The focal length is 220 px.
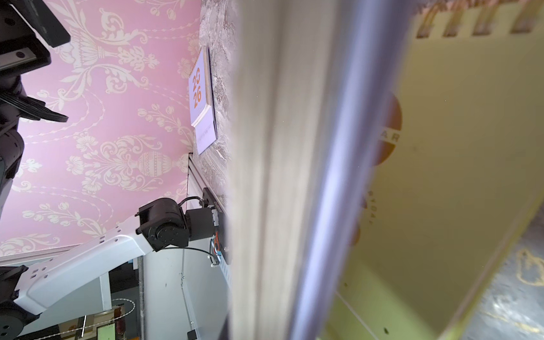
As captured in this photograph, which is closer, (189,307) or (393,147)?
(393,147)

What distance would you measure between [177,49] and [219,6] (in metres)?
0.226

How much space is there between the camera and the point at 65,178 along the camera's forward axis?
55.8 centimetres

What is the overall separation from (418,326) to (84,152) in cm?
75.1

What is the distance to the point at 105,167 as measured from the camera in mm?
602

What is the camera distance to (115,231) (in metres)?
0.376

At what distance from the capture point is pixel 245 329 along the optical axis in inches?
2.60

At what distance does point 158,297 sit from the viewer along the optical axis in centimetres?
92.5

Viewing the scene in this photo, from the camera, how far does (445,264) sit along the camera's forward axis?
0.086 meters

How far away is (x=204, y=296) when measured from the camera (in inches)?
24.06

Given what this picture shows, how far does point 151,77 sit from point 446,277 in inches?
27.57

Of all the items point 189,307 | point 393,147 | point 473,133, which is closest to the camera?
point 473,133

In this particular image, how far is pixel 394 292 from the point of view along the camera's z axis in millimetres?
103

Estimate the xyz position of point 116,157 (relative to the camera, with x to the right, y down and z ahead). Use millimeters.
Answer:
(-458, -35, 607)

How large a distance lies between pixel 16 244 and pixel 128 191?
0.300m

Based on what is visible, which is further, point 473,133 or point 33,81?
point 33,81

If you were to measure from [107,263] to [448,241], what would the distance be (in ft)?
1.541

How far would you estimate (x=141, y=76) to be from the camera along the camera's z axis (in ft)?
1.875

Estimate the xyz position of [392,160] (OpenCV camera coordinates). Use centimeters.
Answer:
(5.2, -0.4, 9.8)

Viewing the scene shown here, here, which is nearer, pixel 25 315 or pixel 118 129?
pixel 25 315

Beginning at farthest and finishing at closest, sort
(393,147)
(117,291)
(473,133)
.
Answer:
(117,291)
(393,147)
(473,133)

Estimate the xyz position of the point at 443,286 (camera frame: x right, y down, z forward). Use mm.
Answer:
(66, 42, 87)

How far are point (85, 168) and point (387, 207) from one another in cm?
74.9
